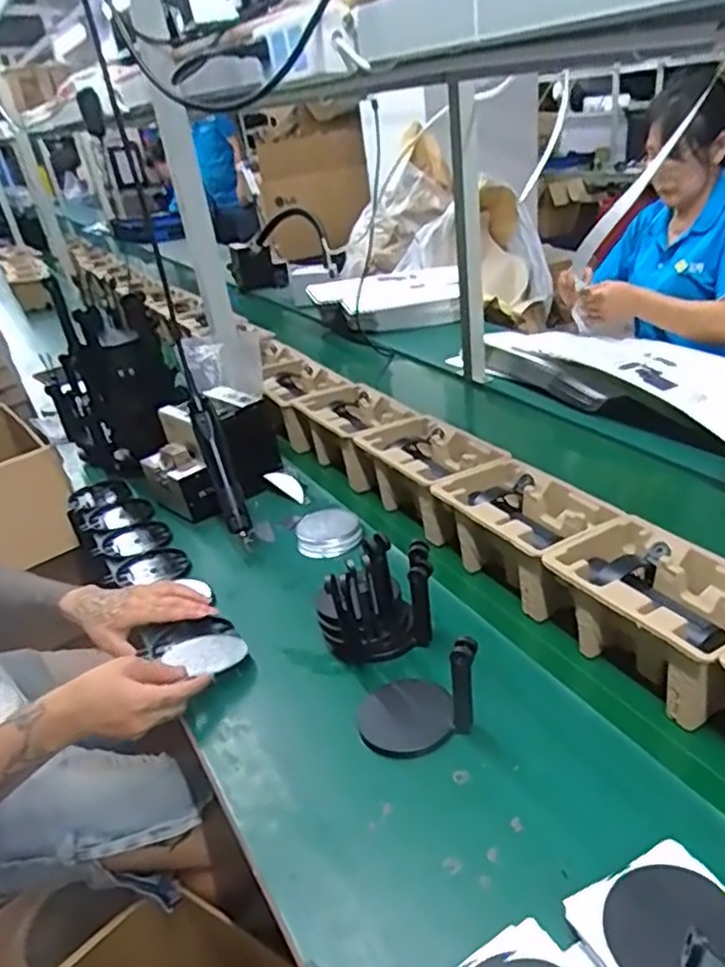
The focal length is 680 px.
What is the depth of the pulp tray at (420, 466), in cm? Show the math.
Edge pixels: (387, 509), (504, 450)
Real size ≈ 20.3 cm
Apparent size = √((504 - 387)² + (509 - 450)²) = 131 px
Depth = focal length × real size / apparent size = 680 × 20.3 / 131 = 105.4 cm
